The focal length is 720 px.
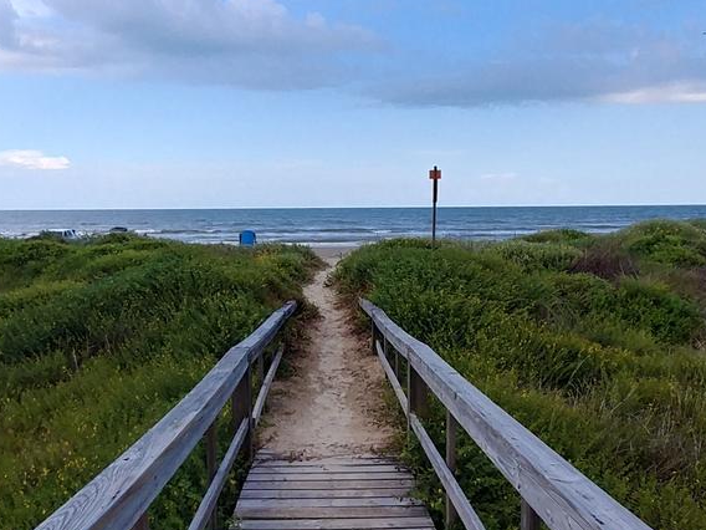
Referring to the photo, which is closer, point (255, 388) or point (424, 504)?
point (424, 504)

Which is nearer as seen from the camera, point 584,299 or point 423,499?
point 423,499

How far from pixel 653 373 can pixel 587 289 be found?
15.4 feet

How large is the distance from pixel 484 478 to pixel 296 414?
117 inches

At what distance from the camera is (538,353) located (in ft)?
27.4

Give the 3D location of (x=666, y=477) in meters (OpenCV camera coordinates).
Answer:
(2.48, 1.68, 5.69)

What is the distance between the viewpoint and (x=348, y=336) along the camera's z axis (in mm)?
10809

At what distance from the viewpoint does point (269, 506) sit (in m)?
4.74

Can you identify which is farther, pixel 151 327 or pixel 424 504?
pixel 151 327

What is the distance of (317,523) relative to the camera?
4.48 meters

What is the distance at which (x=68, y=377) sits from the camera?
28.4 ft

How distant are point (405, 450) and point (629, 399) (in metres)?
2.57

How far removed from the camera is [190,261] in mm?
12950

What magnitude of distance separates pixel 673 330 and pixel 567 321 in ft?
7.43

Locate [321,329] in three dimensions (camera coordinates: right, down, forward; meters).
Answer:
(-0.50, 1.01, 11.22)

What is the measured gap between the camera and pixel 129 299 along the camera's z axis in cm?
1067

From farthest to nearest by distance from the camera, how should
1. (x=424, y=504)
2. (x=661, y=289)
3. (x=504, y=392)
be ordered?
(x=661, y=289) > (x=504, y=392) > (x=424, y=504)

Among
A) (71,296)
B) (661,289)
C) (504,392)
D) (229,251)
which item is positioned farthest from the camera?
(229,251)

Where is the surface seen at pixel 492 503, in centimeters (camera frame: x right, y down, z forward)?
(89, 153, 459)

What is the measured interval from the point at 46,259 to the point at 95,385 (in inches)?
462

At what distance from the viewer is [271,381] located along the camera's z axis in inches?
293

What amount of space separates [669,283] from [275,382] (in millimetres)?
10161

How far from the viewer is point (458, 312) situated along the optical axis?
9254mm
